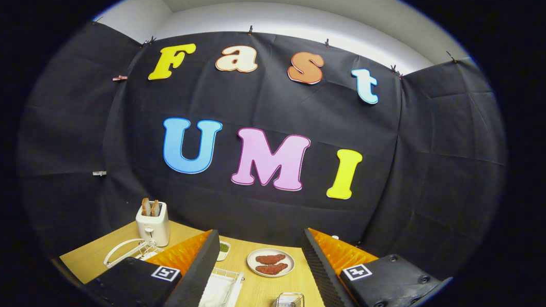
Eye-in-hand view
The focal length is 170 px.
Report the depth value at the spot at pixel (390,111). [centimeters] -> approximately 90.0 cm
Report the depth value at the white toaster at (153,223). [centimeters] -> approximately 46.0 cm
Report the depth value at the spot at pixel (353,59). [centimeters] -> approximately 89.0 cm
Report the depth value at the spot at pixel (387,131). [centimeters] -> approximately 89.6 cm
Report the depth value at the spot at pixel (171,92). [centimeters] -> approximately 78.5 cm
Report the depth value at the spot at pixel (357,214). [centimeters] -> approximately 87.7 cm
